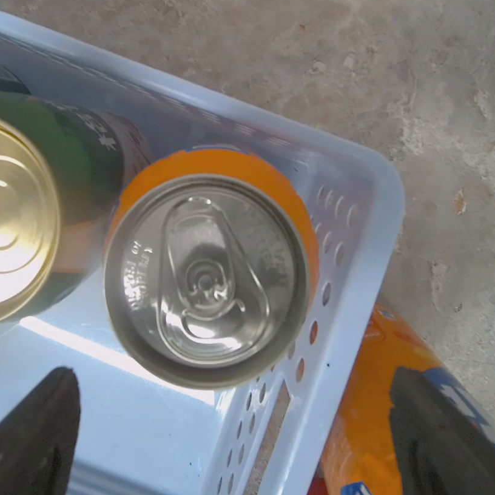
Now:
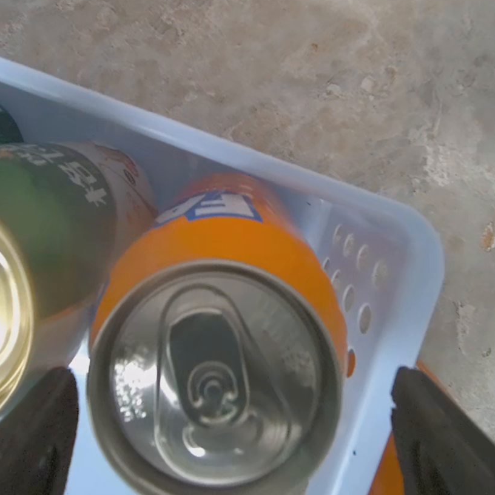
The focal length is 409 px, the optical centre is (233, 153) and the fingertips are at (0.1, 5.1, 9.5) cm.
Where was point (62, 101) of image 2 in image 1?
[79, 61]
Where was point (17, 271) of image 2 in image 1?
[47, 186]
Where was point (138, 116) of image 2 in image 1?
[145, 73]
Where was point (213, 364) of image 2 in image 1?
[206, 261]
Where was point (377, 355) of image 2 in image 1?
[348, 281]
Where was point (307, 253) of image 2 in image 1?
[288, 184]
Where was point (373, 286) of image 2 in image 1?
[347, 227]
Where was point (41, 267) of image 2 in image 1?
[66, 185]
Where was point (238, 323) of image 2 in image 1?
[227, 228]
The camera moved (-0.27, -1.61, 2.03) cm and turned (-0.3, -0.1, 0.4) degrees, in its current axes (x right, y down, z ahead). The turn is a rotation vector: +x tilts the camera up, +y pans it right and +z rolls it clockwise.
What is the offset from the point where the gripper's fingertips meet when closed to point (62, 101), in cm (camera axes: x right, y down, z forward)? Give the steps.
Same point in image 1: (79, 61)
Lens distortion: small
Corrected for the turn = (79, 61) rotated by (0.3, 0.1, -0.4) degrees = (79, 60)
Shift in y = 60 − 101 = -41 px
Pixels from centre = 60 − 153 = -93 px
Depth = (focal length × move down − pixels from centre × move ahead) ÷ shift = (409 × (-1.61) − (-93) × 2.03) ÷ (-41) = (-658.49 − (-188.79)) ÷ (-41) = -469.7 ÷ (-41) = 11.5 cm
Right of the camera = (x − centre x) × depth ÷ focal length = (62 − 233) × 11.5 ÷ 409 = -4.8 cm
Down from the camera = (y − centre y) × depth ÷ focal length = (101 − 153) × 11.5 ÷ 409 = -1.5 cm
From the fingertips = (right, down, depth) − fingertips = (-4.8, -1.5, 11.5) − (0.1, 5.1, 9.5) = (-4.9, -6.6, 2.0) cm
Between the fingers? no
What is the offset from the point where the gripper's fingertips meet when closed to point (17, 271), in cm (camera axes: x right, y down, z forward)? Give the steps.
Same point in image 1: (47, 186)
Lens distortion: small
Corrected for the turn = (47, 186) rotated by (0.3, 0.1, -0.4) degrees = (48, 185)
Shift in y = 185 − 271 = -86 px
Pixels from centre = 185 − 153 = 32 px
Depth = (focal length × move down − pixels from centre × move ahead) ÷ shift = (409 × (-1.61) − 32 × 2.03) ÷ (-86) = (-658.49 − 64.96) ÷ (-86) = -723.45 ÷ (-86) = 8.4 cm
Right of the camera ≈ -4.4 cm
Down from the camera ≈ 2.2 cm
From the fingertips = (right, down, depth) − fingertips = (-4.4, 2.2, 8.4) − (0.1, 5.1, 9.5) = (-4.5, -2.9, -1.1) cm
Between the fingers? no
